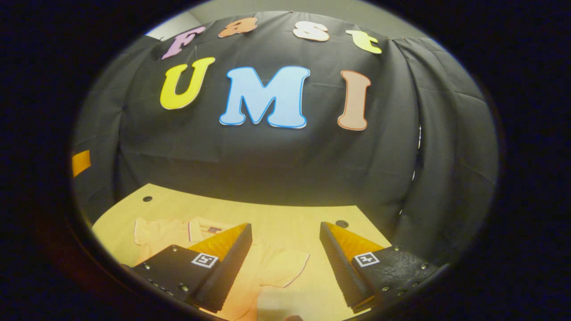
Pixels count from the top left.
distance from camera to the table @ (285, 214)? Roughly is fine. The table @ (285, 214) sits 518 millimetres from the camera.
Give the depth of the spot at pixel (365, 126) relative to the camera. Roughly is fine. The distance from the camera to the spot at pixel (365, 126) is 529 millimetres.
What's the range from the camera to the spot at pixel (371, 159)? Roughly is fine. From the look of it, the spot at pixel (371, 159) is 568 millimetres from the camera.
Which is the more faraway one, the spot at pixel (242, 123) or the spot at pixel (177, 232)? Checking the spot at pixel (242, 123) against the spot at pixel (177, 232), the farther from the camera turns out to be the spot at pixel (242, 123).
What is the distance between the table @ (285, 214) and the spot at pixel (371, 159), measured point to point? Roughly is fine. The distance from the table @ (285, 214) to the spot at pixel (371, 159) is 462 millimetres.
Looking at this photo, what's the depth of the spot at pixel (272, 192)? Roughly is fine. The spot at pixel (272, 192) has a depth from the camera of 589 millimetres.
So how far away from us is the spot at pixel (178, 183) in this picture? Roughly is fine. The spot at pixel (178, 183) has a depth from the camera of 552 millimetres.
